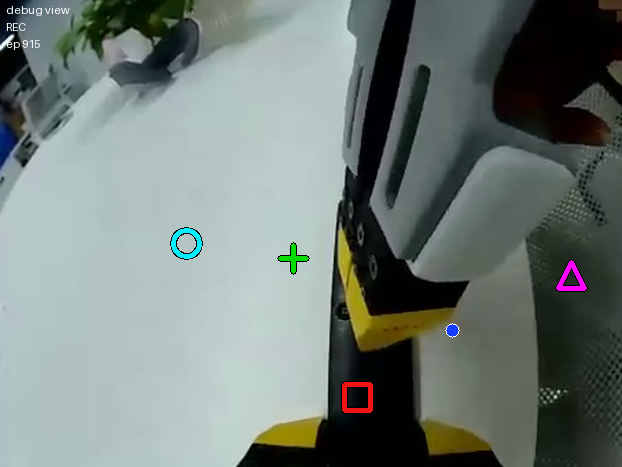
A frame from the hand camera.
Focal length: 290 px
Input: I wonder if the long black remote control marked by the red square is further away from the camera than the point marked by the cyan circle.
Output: No
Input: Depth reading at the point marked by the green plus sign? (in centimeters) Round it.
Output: 17 centimeters
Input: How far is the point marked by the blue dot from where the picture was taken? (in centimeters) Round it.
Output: 13 centimeters
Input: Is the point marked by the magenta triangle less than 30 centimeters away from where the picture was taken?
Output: Yes
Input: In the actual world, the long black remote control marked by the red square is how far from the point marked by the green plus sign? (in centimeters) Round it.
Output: 9 centimeters
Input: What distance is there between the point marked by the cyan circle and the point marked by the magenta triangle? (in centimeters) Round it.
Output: 25 centimeters
